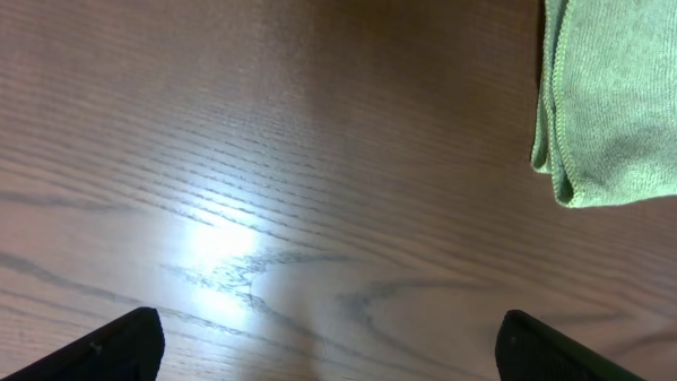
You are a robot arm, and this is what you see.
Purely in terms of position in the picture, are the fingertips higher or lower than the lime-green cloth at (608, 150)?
lower
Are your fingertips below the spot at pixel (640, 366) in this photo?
no
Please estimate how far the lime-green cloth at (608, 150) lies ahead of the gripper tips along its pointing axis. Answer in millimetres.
138 mm
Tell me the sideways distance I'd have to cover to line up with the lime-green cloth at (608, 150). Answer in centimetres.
right: 17.1 cm
